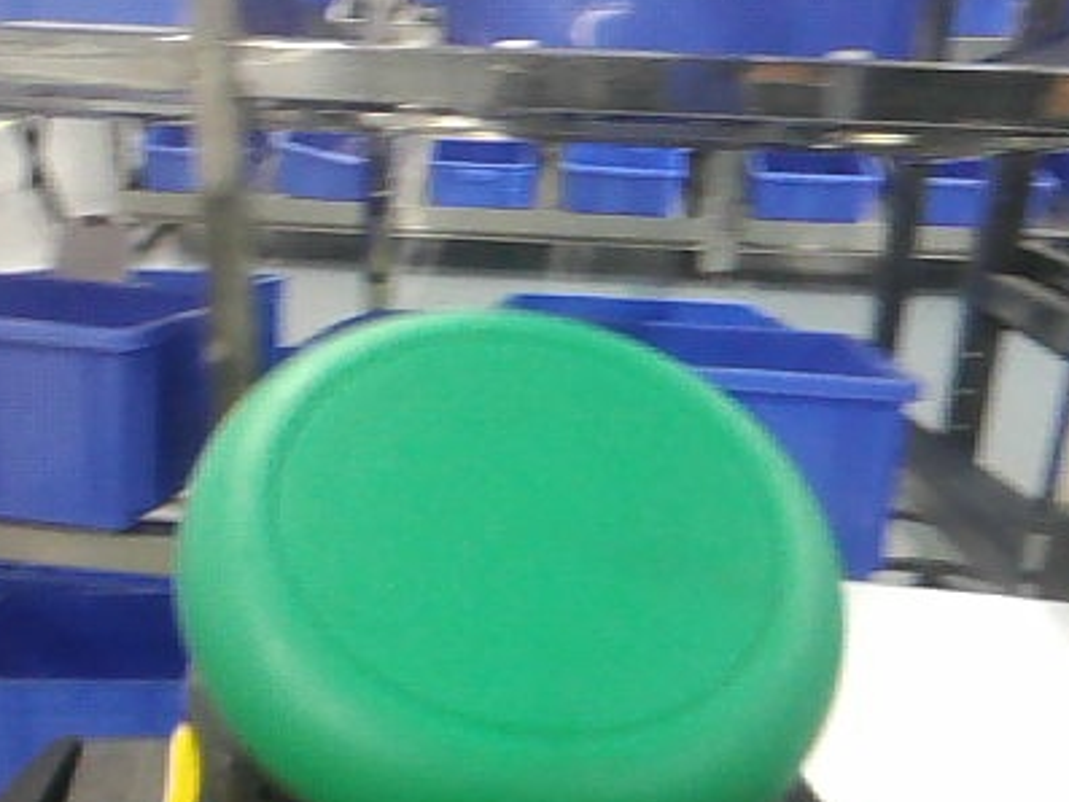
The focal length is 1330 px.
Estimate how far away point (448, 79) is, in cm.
93.5
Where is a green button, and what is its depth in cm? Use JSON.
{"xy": [510, 601], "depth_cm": 7.4}
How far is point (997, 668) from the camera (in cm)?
84.3
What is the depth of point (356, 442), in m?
0.079
